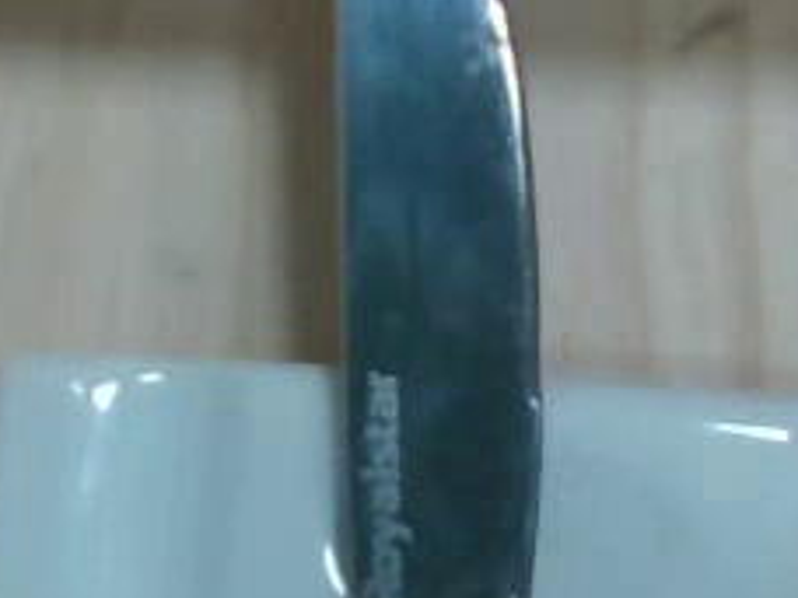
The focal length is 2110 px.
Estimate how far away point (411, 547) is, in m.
0.210
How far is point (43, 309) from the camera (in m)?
0.224
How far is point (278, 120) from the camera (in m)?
0.224
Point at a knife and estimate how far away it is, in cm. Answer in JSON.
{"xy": [442, 243], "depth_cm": 21.4}
